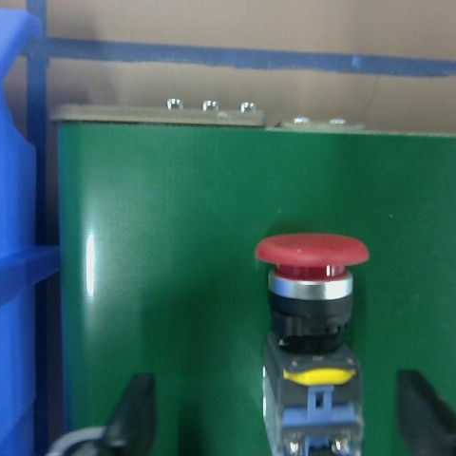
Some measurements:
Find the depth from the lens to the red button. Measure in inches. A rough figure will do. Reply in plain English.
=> It's 6 inches away.
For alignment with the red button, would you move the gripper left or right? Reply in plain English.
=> Pretty sure it's right.
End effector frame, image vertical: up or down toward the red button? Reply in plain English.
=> Shift up, then it points at the red button.
